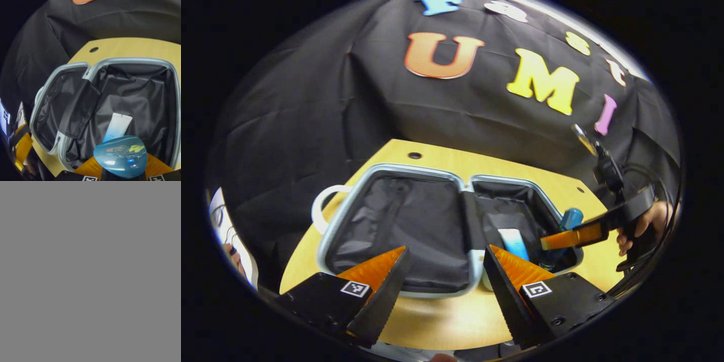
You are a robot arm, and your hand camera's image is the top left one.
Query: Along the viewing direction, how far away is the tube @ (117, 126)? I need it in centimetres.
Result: 22.0 centimetres
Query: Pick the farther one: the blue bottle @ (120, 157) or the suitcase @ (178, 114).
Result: The suitcase
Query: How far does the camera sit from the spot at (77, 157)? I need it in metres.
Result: 0.210 metres
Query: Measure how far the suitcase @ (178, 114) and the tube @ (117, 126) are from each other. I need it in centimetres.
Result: 13.9 centimetres
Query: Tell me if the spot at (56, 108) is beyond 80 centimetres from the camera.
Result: No
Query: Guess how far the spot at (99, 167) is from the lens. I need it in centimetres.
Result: 7.7 centimetres
